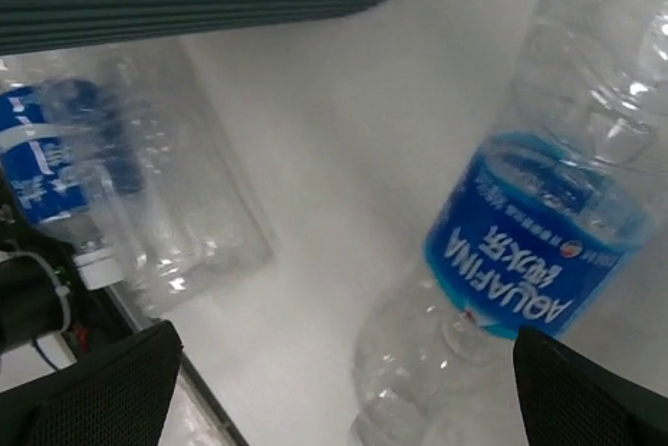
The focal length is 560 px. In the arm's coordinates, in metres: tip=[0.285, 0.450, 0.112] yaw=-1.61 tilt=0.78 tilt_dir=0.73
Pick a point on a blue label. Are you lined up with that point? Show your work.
Blue label: at (515, 259)
Spot straight below the gripper: (426, 281)
Offset right in the image ≈ 0.029 m
Offset up in the image ≈ 0.015 m
Image right, in the arm's axes = (cos(yaw), sin(yaw)) = (cos(-1.61), sin(-1.61)) = (-0.039, -0.999)
Image up, in the arm's axes = (-sin(yaw), cos(yaw)) = (0.999, -0.039)
Move = offset right × image right + offset up × image up = 0.029 × (-0.039, -0.999) + 0.015 × (0.999, -0.039) = (0.014, -0.030) m
New position = tip + move = (0.285, 0.450) + (0.014, -0.030) = (0.299, 0.420) m
Distance to move = √(0.014² + (-0.030)²) = 0.033 m
Lined up (within 0.02 m)? 0.033 ≥ 0.02, so no
